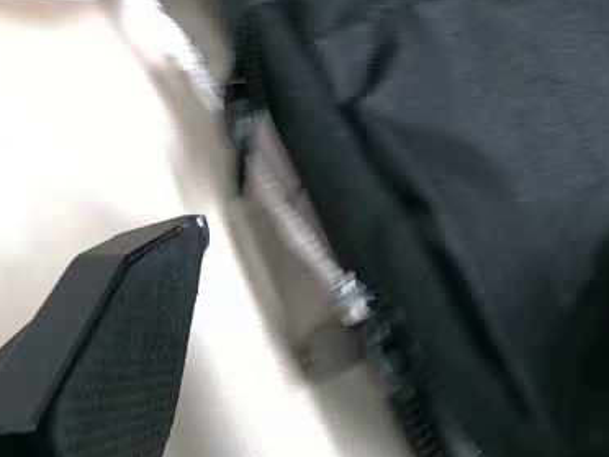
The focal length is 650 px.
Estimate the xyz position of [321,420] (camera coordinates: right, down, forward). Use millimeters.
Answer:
(3, 33, 115)

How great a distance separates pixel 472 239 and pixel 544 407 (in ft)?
0.078

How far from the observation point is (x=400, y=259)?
0.083 meters

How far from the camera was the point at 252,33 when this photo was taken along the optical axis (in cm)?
9.4

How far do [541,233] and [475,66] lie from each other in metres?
0.026

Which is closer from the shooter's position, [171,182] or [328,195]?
[328,195]

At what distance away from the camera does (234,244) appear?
0.404ft

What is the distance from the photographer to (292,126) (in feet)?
0.292

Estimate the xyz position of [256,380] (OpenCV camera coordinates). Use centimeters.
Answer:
(-0.8, 2.6, 11.5)

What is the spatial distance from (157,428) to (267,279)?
4.3 cm

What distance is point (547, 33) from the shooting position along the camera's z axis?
96mm

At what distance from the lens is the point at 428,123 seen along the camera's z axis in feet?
0.288

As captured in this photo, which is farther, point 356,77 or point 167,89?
point 167,89

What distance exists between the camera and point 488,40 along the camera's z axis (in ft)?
0.307

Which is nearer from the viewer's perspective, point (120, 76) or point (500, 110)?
point (500, 110)

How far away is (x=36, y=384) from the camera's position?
0.200ft

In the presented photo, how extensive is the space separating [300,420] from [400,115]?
57 millimetres

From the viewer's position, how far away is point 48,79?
0.403ft

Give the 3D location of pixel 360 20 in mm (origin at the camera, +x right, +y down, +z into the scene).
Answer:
(8, -30, 89)

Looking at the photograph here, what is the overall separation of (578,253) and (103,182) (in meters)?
0.082
